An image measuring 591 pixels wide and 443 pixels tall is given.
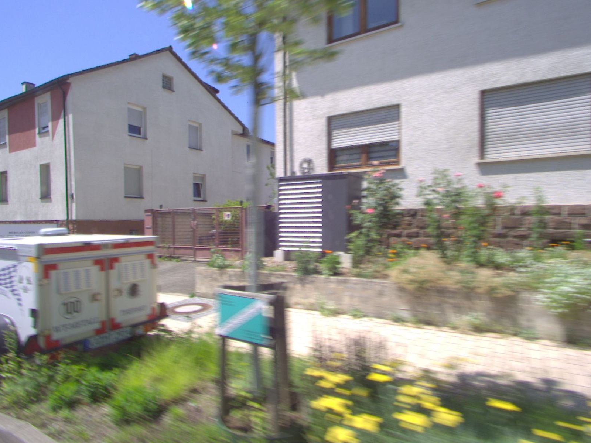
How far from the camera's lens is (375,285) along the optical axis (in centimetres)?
518

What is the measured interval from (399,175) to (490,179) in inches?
69.5

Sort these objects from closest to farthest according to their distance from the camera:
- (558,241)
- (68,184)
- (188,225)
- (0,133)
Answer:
(558,241) < (188,225) < (68,184) < (0,133)

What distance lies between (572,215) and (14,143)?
2203 centimetres

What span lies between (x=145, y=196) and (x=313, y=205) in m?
13.1

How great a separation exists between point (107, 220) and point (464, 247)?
14.9 meters

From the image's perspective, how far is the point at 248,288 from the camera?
6436 mm

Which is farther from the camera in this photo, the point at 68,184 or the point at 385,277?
the point at 68,184

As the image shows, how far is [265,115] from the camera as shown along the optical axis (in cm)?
250

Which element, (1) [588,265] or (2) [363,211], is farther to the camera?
(2) [363,211]

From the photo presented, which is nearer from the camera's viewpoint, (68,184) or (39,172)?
(68,184)

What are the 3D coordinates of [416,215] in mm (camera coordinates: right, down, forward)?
(2536, -129, 7554)

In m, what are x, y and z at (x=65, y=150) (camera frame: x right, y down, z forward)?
(-9.55, -2.84, 15.24)

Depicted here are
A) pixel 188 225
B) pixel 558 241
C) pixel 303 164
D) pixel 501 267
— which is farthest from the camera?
pixel 188 225

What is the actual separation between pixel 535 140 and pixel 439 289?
152 inches

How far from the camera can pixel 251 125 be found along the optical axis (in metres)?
2.46

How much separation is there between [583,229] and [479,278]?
120 inches

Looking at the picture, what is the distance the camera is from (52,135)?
15816 mm

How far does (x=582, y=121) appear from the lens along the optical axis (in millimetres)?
6209

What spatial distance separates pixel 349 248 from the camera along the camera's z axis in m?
6.52

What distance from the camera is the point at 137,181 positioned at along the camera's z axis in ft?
57.1

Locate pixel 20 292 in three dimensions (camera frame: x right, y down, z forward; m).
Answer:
(-2.52, 0.62, 3.34)

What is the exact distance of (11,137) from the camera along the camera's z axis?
1805 centimetres
